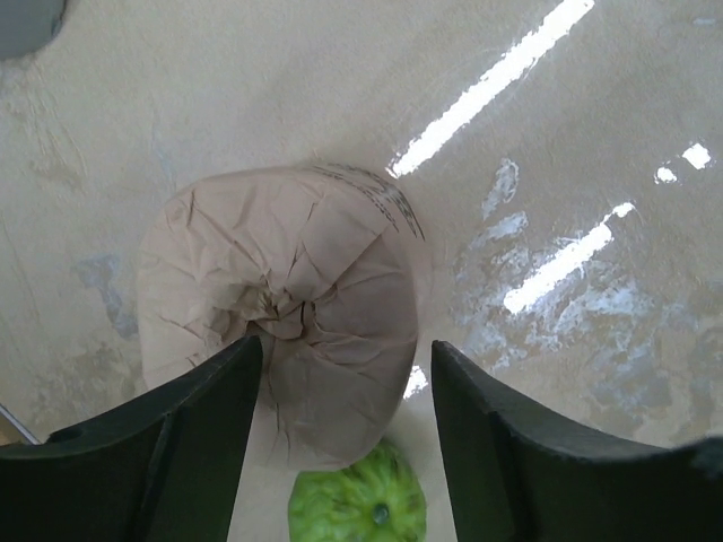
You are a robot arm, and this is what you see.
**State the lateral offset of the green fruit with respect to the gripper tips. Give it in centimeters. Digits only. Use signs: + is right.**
+0.9

